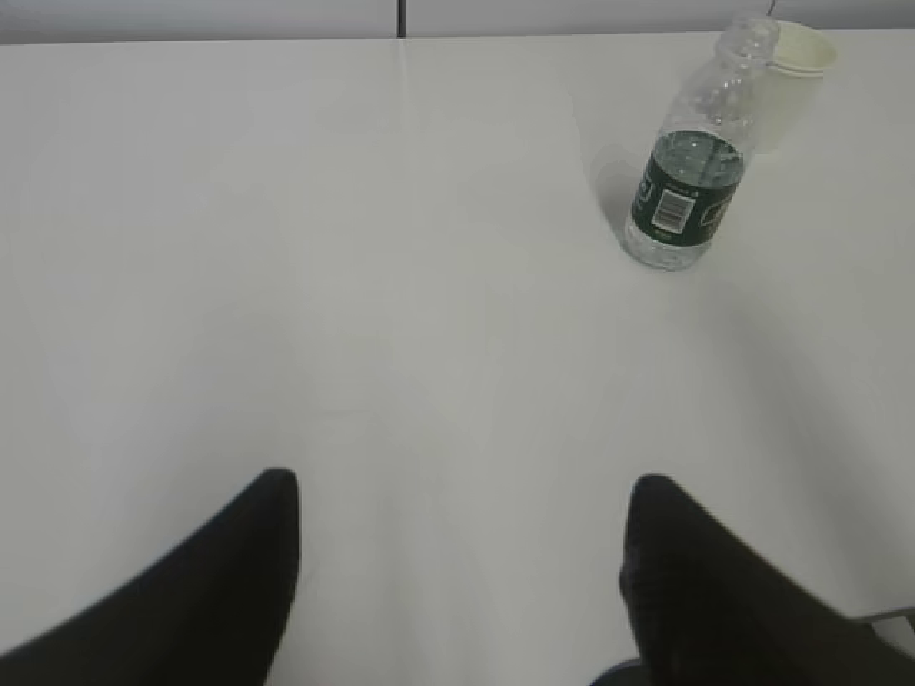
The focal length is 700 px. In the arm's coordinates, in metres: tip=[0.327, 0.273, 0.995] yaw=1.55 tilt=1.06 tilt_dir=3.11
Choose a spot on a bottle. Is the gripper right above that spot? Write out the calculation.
Bottle: at (706, 136)
Going straight down, the gripper lands: below the picture
Gap right in the picture ~ 0.144 m
Gap up in the picture ~ 0.296 m
Picture right, in the arm's axes = (cos(yaw), sin(yaw)) = (cos(1.55), sin(1.55)) = (0.021, 1.000)
Picture up, in the arm's axes = (-sin(yaw), cos(yaw)) = (-1.000, 0.021)
Move = gap right * picture right + gap up * picture up = 0.144 * (0.021, 1.000) + 0.296 * (-1.000, 0.021) = (-0.293, 0.150) m
Goal = tip + move = (0.327, 0.273) + (-0.293, 0.150) = (0.034, 0.423) m
Distance to move = sqrt((-0.293)**2 + 0.150**2) = 0.329 m
Lined up (within 0.02 m)? 0.329 >= 0.02, so no
